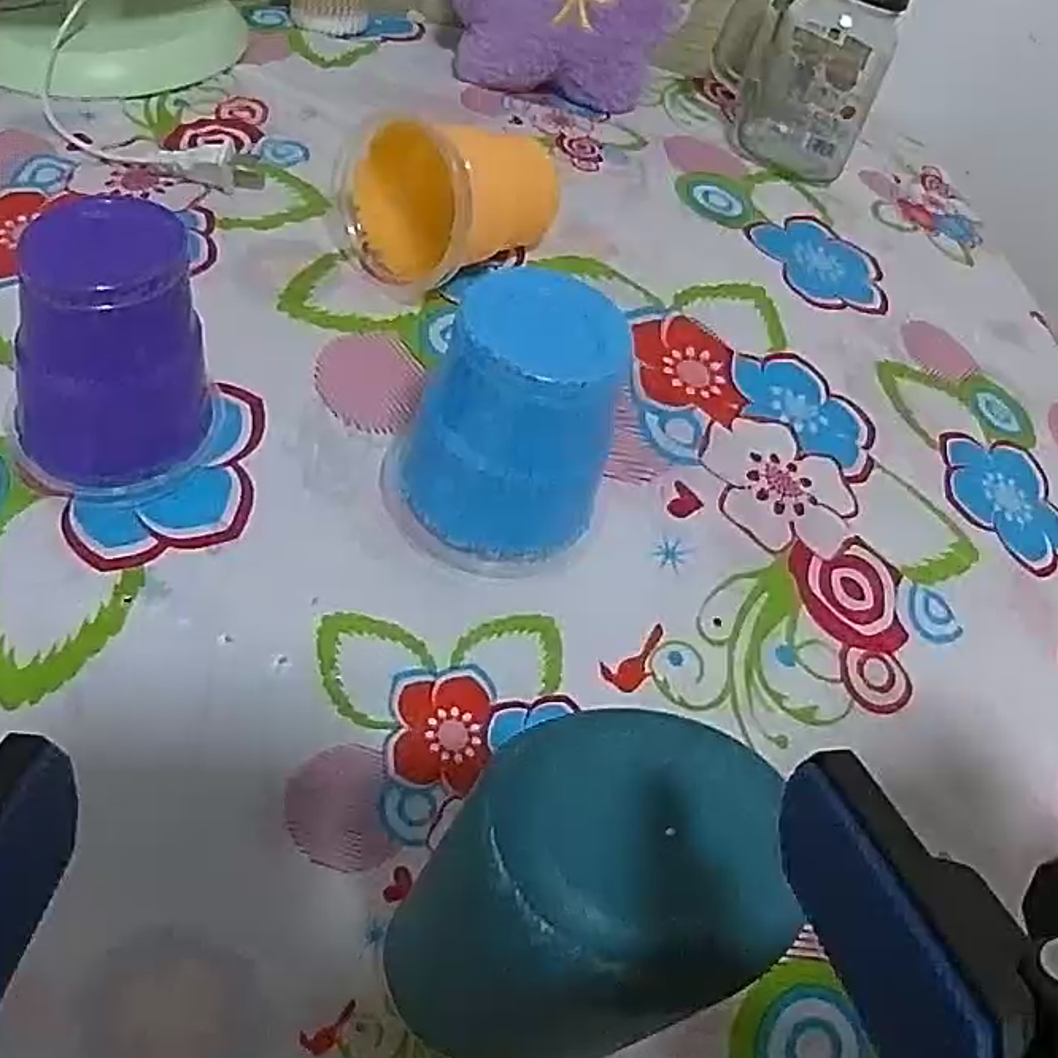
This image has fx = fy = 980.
**If the purple cup @ (107, 335) were shoved straight away from the orange cup @ (486, 177), which way would it slide in the camera's view, right or left?**
Left.

**Looking at a transparency of this image from the side where it reads correctly, is the purple cup @ (107, 335) to the left or right?**
Left.

